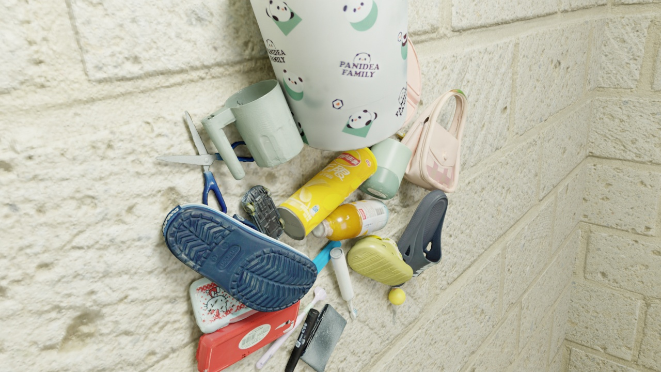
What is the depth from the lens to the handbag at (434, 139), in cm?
107.8
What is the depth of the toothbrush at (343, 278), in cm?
97.0
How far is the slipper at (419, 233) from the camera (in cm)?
108.1
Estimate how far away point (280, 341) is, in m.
0.87
